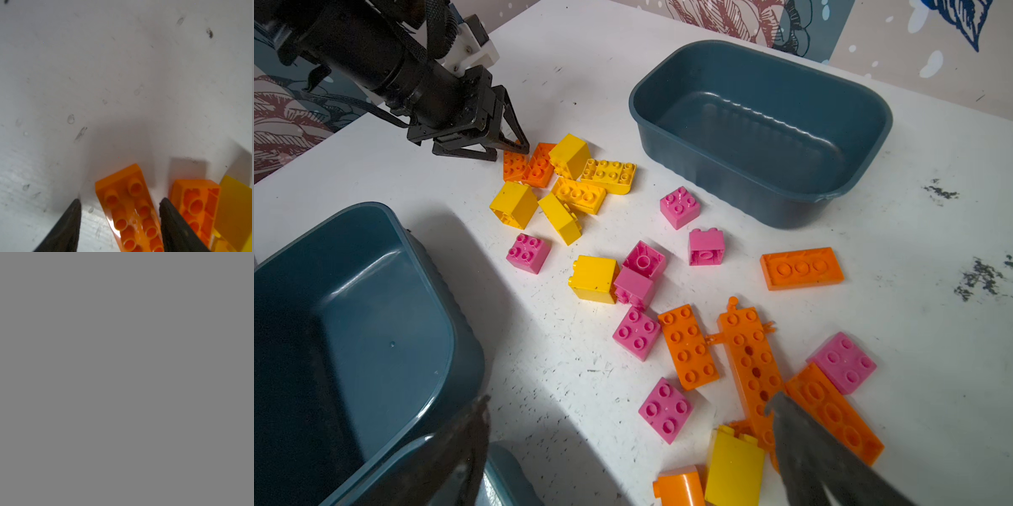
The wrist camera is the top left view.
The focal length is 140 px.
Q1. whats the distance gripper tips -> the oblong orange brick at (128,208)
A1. Approx. 0.7 cm.

